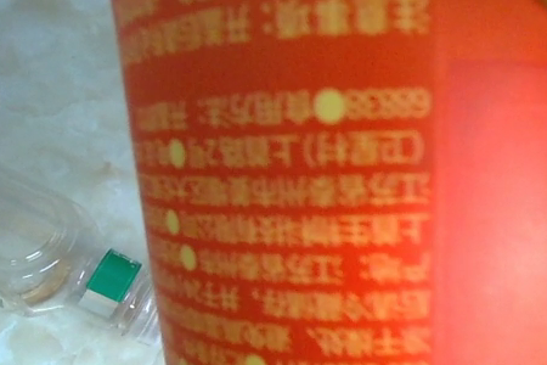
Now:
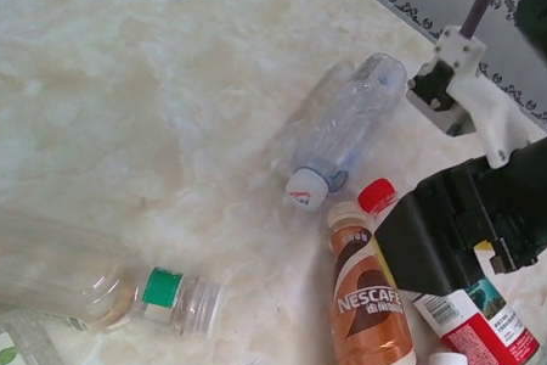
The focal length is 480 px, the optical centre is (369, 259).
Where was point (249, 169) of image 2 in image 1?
hidden
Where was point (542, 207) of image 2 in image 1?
moved
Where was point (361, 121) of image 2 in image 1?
hidden
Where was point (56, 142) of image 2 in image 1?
[15, 72]
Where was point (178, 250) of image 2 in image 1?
[136, 232]
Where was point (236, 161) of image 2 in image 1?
hidden
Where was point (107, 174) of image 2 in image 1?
[71, 125]
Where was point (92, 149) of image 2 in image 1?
[60, 91]
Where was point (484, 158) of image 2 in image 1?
moved
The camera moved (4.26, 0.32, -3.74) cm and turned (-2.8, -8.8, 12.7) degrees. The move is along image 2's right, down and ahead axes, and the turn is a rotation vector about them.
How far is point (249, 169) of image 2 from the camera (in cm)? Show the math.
Match in image 1: hidden, so can't triangulate
Estimated depth ≈ 42.0 cm
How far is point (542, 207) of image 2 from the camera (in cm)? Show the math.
Match in image 1: it moved, so can't triangulate
Estimated depth ≈ 24.2 cm
